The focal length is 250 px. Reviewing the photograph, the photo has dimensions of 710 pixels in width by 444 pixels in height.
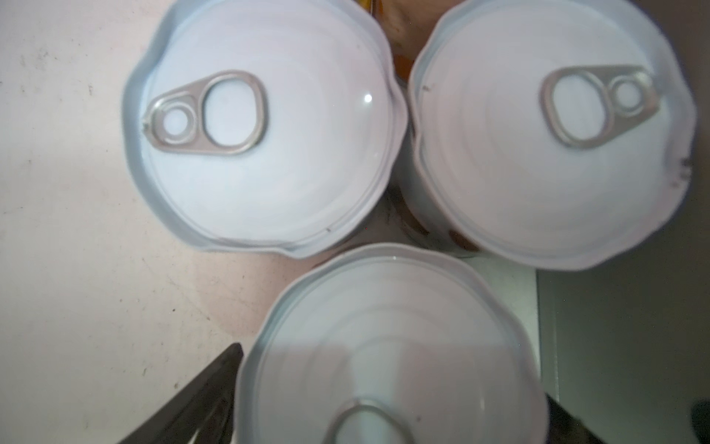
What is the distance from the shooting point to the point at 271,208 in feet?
0.210

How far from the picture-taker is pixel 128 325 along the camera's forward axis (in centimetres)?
12.0

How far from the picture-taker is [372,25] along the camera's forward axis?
6.6 centimetres

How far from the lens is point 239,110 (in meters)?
0.066

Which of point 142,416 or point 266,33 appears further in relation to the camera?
point 142,416

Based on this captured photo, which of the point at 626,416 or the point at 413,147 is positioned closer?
the point at 413,147

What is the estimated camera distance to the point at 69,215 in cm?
12.5

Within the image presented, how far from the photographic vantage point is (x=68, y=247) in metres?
0.124

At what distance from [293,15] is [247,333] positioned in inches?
4.79

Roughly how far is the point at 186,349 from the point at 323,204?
111mm

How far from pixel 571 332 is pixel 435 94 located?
0.125 meters

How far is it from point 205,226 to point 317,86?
0.045m

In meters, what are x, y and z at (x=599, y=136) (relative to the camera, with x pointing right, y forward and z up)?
(0.064, 0.066, 0.020)

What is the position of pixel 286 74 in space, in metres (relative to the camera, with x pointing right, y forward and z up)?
(-0.019, 0.067, 0.036)

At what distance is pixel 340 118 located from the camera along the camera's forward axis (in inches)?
2.57

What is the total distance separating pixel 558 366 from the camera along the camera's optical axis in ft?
0.380
